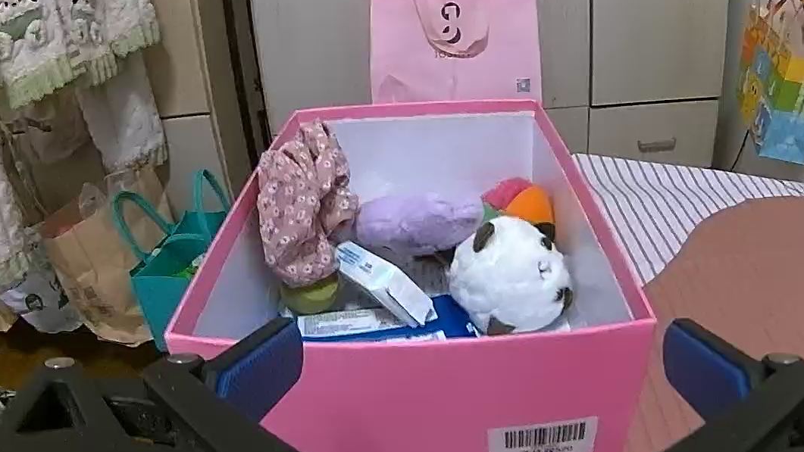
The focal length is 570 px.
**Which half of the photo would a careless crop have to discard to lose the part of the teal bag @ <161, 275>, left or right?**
left

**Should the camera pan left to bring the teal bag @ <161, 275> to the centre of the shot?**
yes

